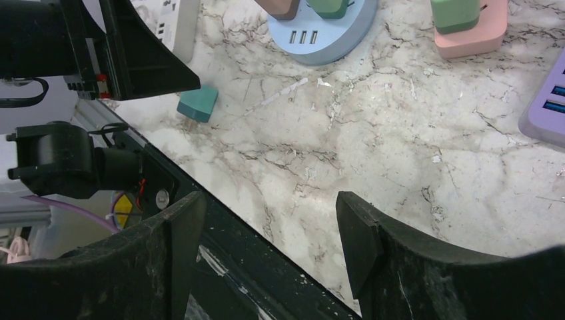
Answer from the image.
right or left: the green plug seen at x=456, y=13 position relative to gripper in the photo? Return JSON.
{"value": "right"}
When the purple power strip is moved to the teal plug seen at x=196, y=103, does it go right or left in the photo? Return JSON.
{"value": "left"}
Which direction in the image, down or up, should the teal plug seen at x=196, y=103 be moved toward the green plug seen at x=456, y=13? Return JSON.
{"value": "up"}
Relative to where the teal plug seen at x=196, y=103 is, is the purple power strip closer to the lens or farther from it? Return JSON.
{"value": "closer"}
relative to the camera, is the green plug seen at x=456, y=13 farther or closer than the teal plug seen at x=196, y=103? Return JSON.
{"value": "closer"}
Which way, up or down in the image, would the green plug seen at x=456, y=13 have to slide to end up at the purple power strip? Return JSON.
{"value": "down"}
